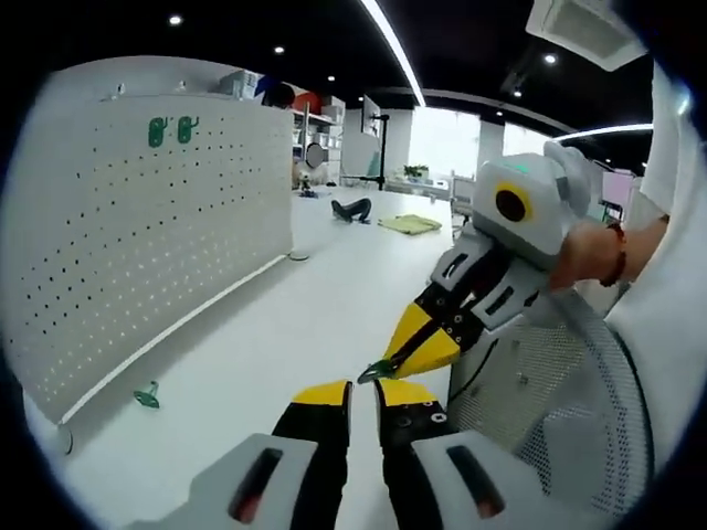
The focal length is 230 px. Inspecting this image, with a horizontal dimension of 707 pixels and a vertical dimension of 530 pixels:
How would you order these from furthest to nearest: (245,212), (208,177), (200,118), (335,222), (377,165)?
1. (377,165)
2. (335,222)
3. (245,212)
4. (208,177)
5. (200,118)

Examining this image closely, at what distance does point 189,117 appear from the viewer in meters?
0.228

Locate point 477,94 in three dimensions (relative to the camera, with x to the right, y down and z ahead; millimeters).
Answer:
(2443, -3616, 3308)

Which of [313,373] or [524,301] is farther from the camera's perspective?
[313,373]

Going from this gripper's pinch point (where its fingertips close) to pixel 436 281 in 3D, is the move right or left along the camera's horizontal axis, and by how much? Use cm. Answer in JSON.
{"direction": "right", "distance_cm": 6.0}

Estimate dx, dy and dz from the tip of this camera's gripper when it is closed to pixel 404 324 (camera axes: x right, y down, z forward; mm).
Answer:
(34, -13, 33)

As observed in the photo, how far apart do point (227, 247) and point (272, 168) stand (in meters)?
0.202

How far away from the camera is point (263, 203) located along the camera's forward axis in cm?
46.6

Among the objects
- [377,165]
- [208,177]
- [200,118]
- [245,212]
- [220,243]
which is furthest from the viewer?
[377,165]

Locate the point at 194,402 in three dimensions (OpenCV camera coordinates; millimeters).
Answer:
(-200, 161, 198)

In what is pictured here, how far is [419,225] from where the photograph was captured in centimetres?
92.3

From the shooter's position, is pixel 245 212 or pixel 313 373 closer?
pixel 313 373

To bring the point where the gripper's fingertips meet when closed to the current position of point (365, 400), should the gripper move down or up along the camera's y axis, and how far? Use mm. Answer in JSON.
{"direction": "down", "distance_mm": 103}

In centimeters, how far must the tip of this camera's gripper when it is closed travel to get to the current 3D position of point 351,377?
17.6

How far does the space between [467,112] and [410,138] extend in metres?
1.678

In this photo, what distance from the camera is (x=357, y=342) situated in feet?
1.101

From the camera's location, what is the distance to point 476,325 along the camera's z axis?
137 mm

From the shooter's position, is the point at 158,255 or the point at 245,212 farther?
the point at 245,212

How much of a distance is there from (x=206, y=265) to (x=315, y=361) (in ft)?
0.851

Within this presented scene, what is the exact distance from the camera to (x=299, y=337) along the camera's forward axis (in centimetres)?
33.6

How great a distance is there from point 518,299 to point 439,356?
0.066 metres

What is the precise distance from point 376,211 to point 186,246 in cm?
95.8

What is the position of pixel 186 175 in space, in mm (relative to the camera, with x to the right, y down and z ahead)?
(-268, -148, 267)

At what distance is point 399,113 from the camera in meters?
4.764

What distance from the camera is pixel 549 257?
0.377 feet

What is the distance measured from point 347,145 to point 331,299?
18.868 feet

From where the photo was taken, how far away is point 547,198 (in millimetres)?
95
